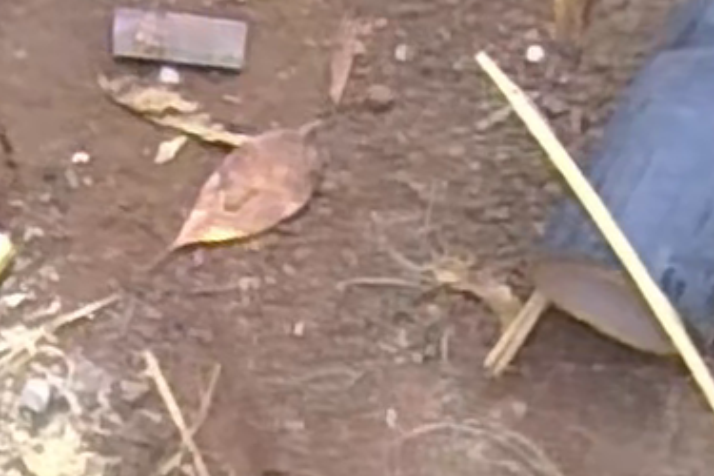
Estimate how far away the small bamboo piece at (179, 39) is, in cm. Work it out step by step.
Edges: (111, 31), (247, 45)
True size ≈ 6.8 cm
Apparent size = sqrt((247 - 111)^2 + (45 - 31)^2) = 137 px
Focal length ≈ 1430 px
Distance from the camera = focal length * true size / apparent size = 1430 * 6.8 / 137 = 71.0 cm
